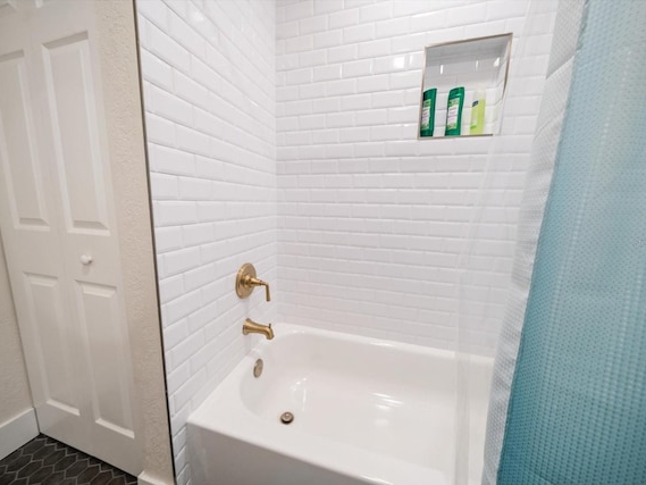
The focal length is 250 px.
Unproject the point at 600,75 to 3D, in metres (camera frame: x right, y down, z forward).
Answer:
(0.37, -0.22, 0.35)

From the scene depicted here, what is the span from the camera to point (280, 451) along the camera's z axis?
0.74 m

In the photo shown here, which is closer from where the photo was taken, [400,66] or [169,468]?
[169,468]

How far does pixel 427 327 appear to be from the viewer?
131cm

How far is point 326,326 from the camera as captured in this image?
1.47 m

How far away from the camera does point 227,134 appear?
95cm

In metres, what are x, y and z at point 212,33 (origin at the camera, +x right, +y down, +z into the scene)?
(-0.38, -0.72, 0.84)

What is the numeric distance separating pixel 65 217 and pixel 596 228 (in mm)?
1385

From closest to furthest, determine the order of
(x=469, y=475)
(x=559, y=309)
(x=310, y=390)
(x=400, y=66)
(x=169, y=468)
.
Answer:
(x=559, y=309)
(x=469, y=475)
(x=169, y=468)
(x=400, y=66)
(x=310, y=390)

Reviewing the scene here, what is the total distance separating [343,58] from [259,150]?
606mm

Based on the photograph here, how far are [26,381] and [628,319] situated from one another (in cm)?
197

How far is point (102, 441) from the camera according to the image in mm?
991

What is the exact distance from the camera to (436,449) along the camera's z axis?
1.11m

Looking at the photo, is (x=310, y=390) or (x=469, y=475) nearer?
(x=469, y=475)

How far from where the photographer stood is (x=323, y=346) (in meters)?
1.45

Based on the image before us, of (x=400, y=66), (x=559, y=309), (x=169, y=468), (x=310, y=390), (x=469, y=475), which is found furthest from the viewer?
(x=310, y=390)

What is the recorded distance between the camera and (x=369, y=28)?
3.83ft

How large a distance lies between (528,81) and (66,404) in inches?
75.5

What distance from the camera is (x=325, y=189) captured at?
134cm

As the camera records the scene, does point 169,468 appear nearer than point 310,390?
Yes

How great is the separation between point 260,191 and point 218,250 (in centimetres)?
42

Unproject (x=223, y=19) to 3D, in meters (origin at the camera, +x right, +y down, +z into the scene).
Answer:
(-0.37, -0.81, 0.89)

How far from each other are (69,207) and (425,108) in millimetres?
1503
